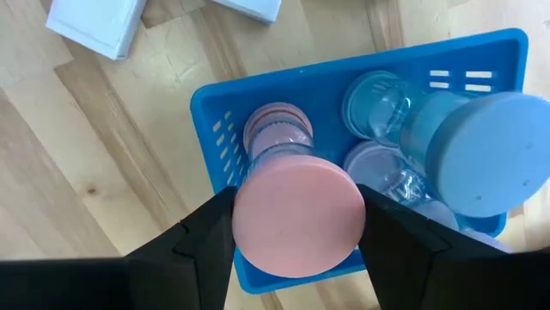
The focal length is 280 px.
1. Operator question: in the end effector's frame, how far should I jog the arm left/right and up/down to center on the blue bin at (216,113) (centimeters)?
Left: 3.8 cm and up: 2.6 cm
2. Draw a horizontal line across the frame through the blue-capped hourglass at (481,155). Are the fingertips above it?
No
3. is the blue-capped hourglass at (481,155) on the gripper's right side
Yes
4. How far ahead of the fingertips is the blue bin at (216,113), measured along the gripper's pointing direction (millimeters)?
About 38 mm
